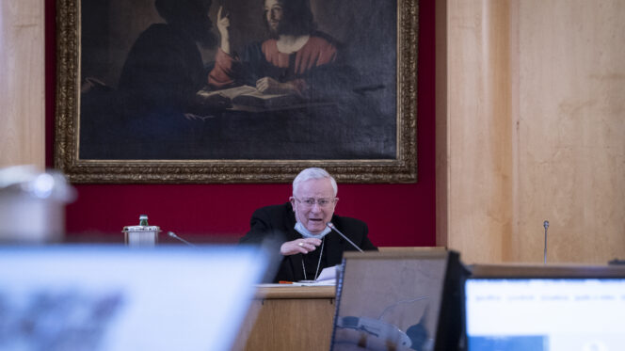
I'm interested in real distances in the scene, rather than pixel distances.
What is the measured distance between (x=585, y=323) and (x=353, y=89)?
7.60m

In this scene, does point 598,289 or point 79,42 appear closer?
point 598,289

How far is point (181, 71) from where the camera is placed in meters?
9.91

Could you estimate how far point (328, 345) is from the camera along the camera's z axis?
5.53m

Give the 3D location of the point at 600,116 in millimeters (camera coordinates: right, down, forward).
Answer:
(2057, -423, 9453)

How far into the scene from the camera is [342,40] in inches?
396

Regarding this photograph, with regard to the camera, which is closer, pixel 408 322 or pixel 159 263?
pixel 159 263

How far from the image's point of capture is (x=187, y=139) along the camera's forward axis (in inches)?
392

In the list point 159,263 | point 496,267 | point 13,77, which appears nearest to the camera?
point 159,263

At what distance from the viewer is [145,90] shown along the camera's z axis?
9922 mm

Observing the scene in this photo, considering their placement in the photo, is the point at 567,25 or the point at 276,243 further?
the point at 567,25

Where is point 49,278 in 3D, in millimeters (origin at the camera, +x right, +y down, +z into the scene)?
(-277, 108, 1395)

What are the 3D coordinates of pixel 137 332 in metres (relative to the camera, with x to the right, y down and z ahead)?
(-0.18, 0.16, 1.39)

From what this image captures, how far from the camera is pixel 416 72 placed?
33.0 ft

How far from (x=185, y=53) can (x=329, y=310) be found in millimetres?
4686

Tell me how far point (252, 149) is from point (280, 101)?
42 centimetres

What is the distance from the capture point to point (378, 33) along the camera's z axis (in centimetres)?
1005

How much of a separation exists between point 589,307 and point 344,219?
18.0 ft

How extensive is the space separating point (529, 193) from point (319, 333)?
14.2 ft

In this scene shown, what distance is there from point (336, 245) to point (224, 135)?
2440 mm

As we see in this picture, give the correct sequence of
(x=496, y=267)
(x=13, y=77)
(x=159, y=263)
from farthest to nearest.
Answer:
(x=13, y=77), (x=496, y=267), (x=159, y=263)

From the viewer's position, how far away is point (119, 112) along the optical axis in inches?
389

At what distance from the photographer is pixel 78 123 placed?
985 cm
